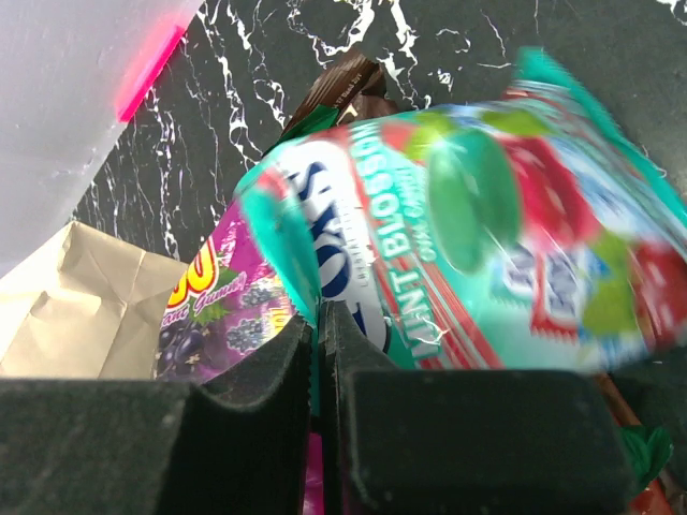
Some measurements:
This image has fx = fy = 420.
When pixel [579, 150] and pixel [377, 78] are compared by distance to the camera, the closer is pixel [579, 150].
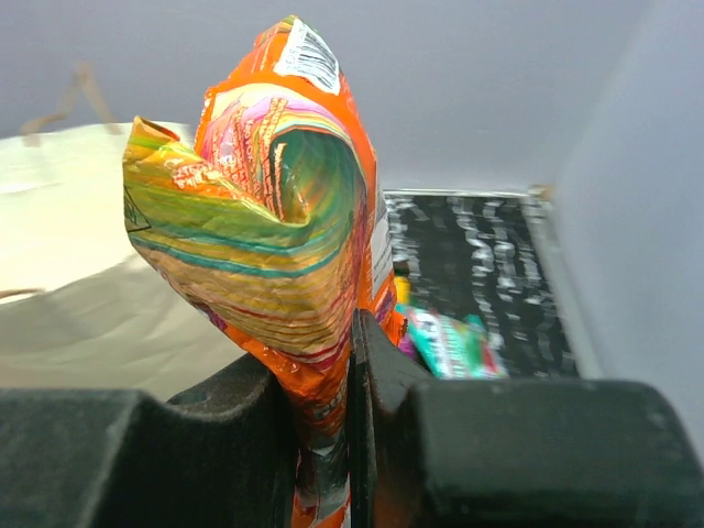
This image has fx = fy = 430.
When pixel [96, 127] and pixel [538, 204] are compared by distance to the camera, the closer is pixel [96, 127].
